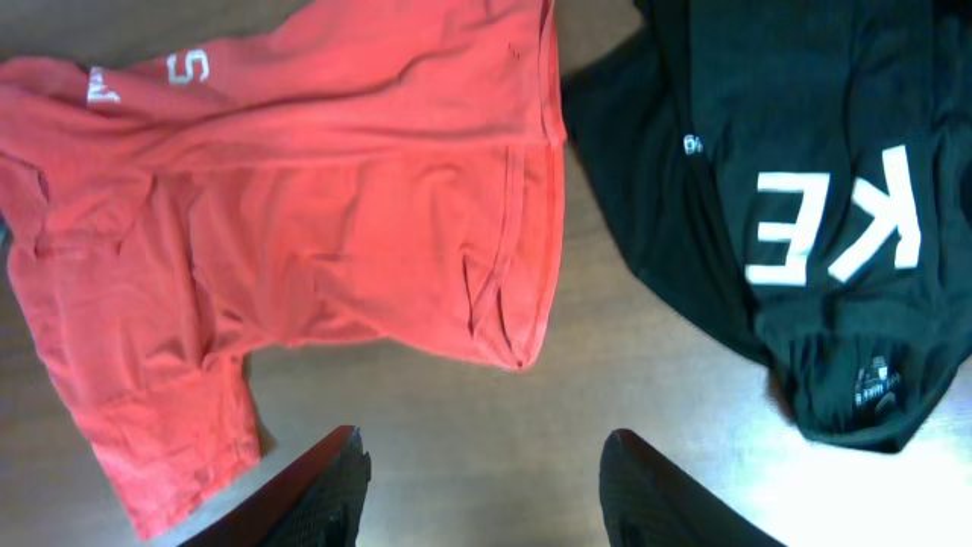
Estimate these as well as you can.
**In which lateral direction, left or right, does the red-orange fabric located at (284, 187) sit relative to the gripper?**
left

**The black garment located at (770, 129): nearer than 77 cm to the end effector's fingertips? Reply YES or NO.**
YES

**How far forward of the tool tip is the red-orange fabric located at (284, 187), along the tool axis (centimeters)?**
39.5

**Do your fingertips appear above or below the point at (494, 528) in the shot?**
above

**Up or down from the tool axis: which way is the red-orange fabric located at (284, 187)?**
down

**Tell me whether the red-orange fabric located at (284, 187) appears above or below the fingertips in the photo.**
above

